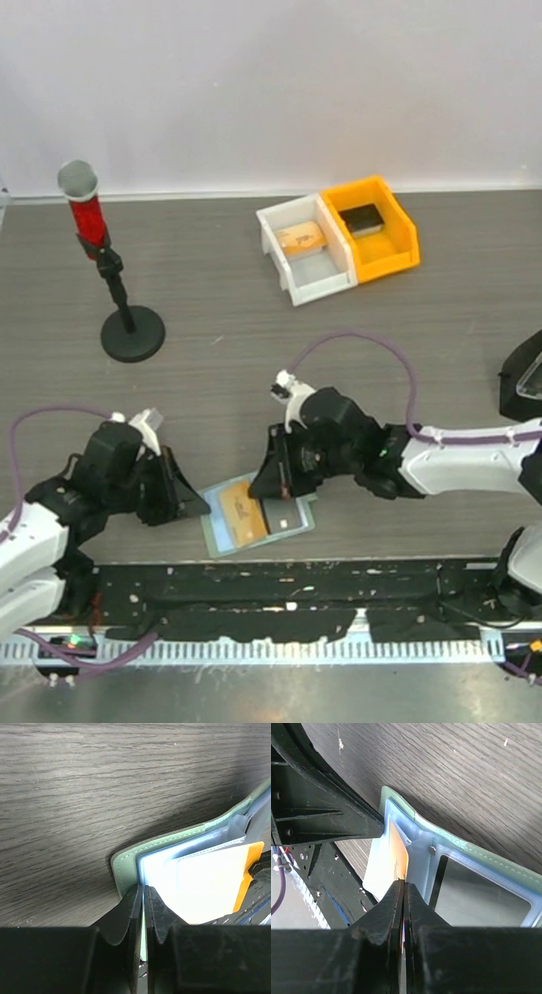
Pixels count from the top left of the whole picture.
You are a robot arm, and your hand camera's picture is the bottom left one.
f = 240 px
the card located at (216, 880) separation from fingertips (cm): 5.0
